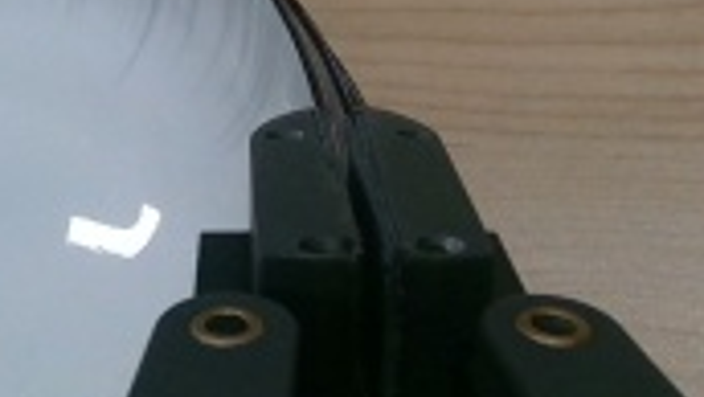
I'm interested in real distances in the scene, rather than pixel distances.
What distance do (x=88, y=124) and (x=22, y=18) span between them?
0.03 metres

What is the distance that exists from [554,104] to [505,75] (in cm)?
1.1

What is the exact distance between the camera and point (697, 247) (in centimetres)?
14.4

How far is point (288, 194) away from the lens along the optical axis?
0.09m

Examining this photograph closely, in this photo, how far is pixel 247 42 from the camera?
0.435 feet

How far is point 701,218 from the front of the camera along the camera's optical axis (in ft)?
0.48

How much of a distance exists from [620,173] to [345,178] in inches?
2.97

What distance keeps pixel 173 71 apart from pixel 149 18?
0.01 metres

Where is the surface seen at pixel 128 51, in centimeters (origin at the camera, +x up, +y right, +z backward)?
(2.7, -4.1, -15.8)

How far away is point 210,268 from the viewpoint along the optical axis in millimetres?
81

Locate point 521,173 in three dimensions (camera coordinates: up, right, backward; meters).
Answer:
(0.005, 0.029, -0.158)

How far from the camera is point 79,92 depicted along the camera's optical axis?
0.537 ft

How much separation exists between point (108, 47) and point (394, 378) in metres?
0.10

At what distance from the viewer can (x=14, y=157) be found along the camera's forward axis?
0.17 m

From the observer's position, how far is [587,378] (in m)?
0.07

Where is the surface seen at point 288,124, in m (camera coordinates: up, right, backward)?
(0.008, -0.007, -0.098)

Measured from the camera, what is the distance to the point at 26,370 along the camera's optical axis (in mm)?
150
